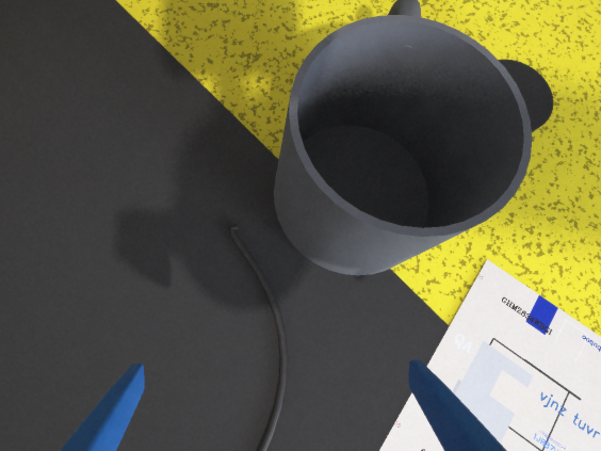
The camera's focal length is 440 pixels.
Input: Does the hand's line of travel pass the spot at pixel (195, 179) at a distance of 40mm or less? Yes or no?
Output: no
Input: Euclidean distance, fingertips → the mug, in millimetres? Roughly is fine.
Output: 155mm
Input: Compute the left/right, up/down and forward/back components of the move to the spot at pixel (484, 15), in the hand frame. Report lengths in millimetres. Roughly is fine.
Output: right: 141mm / up: 161mm / forward: 161mm
